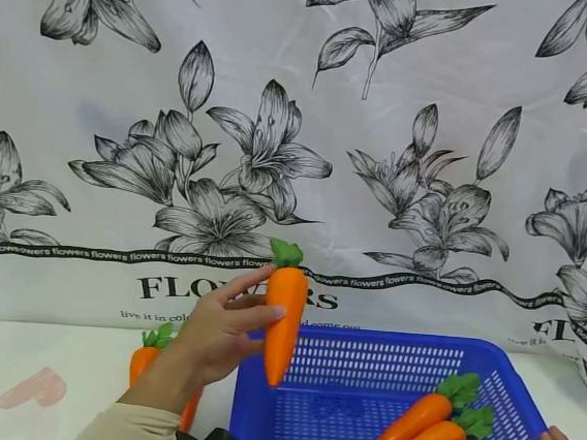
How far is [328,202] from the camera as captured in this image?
25.06 inches

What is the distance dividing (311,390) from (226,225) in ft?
0.923

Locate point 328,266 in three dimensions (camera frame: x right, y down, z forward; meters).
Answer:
(0.048, 0.071, 0.662)

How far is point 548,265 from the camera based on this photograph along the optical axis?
68.0cm

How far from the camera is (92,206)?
647 mm

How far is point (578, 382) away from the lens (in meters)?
0.732

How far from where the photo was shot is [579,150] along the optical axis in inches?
24.20

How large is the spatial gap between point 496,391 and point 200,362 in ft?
1.310

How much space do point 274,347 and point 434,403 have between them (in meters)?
0.300

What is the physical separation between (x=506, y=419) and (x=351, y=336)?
0.732ft

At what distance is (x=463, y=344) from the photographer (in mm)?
649

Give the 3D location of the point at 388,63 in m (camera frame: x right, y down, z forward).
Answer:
(0.104, -0.190, 0.570)

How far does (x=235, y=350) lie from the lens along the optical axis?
457 millimetres

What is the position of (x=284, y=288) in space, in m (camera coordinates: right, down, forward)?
(-0.009, 0.077, 0.480)

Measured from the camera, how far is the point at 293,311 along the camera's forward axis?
463mm

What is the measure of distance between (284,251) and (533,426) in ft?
1.159

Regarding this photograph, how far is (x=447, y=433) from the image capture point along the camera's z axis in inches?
22.46

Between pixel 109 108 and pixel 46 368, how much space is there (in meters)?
0.395
